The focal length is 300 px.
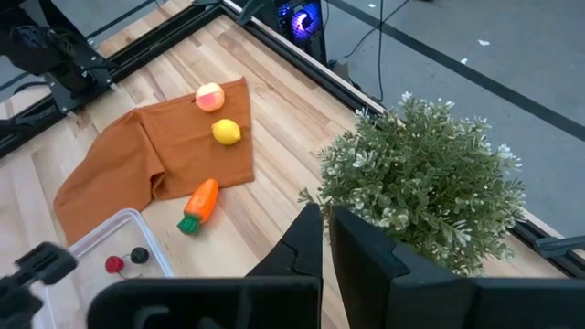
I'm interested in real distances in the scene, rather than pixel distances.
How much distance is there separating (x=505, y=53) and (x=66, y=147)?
6.243ft

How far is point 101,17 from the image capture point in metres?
2.44

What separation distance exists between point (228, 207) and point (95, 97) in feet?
1.41

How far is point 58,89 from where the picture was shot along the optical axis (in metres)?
0.65

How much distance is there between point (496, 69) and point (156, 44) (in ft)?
5.20

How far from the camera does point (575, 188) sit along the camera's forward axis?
3.853ft

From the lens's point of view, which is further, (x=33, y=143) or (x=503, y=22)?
(x=503, y=22)

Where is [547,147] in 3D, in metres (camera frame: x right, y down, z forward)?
(1.105, -0.085, 1.266)

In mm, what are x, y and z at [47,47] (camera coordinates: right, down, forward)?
(-442, -219, 537)

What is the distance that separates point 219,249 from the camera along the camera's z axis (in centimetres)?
44.4

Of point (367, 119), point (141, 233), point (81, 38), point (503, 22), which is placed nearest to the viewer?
point (367, 119)

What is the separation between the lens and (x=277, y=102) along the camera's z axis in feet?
1.83

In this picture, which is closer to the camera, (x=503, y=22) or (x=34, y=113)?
(x=34, y=113)

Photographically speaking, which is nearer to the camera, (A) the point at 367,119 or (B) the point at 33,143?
(A) the point at 367,119

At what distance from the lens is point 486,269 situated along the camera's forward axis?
36.9 centimetres

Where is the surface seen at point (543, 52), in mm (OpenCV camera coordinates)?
(1278, -580, 1491)

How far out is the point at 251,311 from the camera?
1.45 inches

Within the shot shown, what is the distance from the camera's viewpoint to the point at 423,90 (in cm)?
151.0

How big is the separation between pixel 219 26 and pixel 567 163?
1.45 metres

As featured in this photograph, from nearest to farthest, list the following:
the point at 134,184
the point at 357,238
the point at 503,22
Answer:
1. the point at 357,238
2. the point at 134,184
3. the point at 503,22

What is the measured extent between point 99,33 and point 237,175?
2.57 m

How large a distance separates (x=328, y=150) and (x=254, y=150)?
0.20 m

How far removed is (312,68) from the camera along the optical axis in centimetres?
57.7
